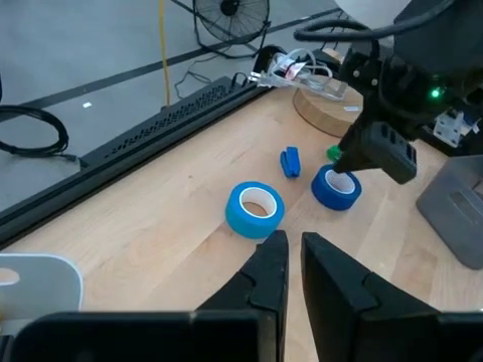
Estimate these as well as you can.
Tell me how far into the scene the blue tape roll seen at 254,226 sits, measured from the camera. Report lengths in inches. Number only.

13.3

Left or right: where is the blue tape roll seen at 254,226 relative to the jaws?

left

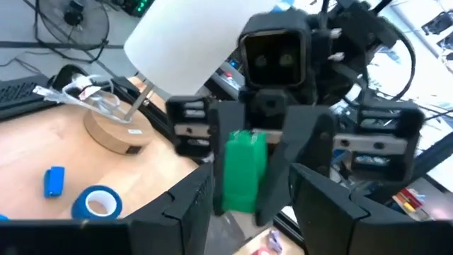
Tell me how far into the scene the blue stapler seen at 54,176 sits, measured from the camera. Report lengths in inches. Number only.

12.3

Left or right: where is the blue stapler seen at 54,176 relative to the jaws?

left

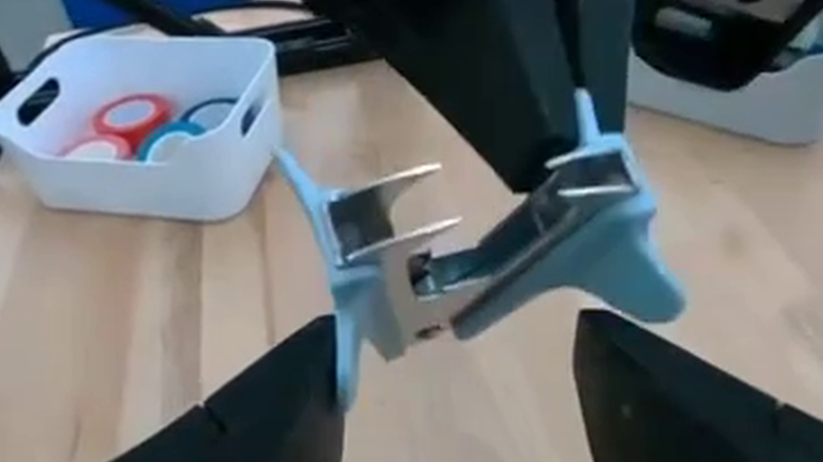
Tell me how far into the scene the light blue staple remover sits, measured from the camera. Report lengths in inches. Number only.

4.2

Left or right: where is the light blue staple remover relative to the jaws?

right

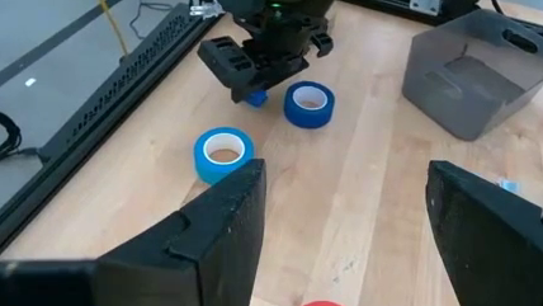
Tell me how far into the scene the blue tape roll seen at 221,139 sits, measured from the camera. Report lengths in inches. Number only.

17.4

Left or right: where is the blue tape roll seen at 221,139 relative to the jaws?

left

